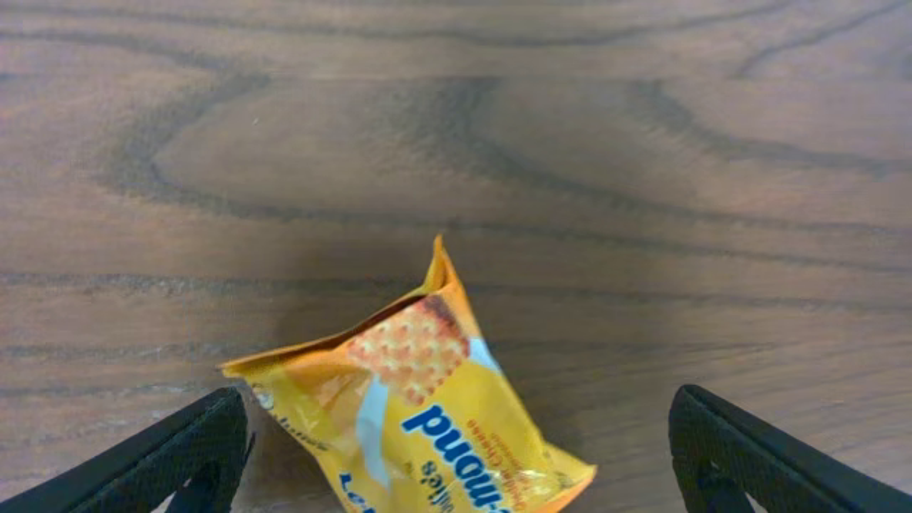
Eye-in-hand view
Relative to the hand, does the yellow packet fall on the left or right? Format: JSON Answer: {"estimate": "left"}
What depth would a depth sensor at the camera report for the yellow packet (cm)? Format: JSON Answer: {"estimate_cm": 10.0}
